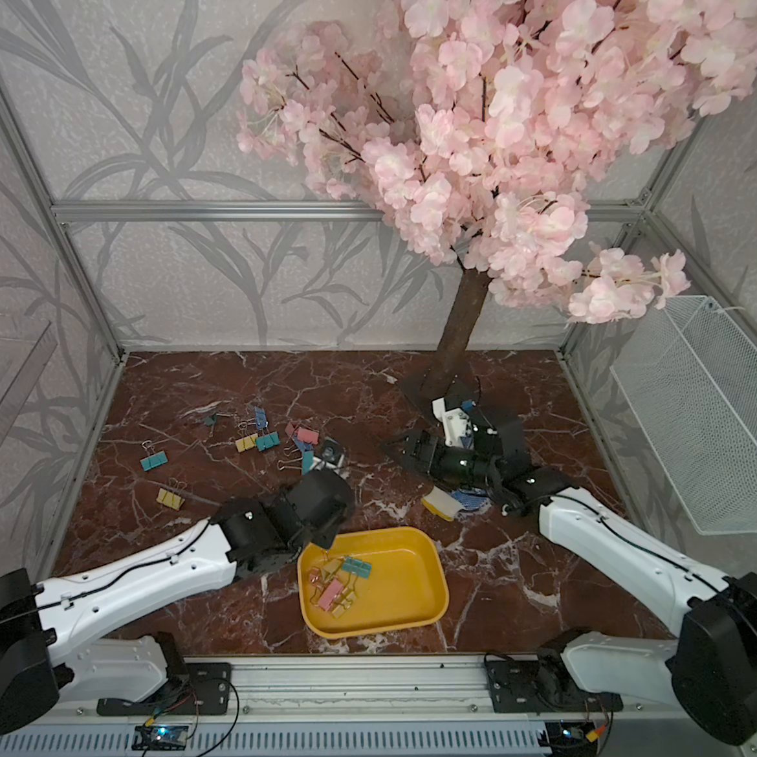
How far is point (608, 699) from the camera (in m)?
0.74
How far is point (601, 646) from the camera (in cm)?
60.2
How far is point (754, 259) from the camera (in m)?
0.75
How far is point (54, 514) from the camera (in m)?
1.00
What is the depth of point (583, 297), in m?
0.49
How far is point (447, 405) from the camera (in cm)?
77.4
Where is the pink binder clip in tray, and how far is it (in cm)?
(328, 598), 80.1 cm
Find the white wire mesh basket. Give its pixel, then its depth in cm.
(756, 462), 60.2 cm
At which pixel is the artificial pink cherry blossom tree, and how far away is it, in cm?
(467, 135), 48.1 cm
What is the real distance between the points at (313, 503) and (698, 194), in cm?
89.3
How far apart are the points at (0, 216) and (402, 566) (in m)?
0.96
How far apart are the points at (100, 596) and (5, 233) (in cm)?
73.0
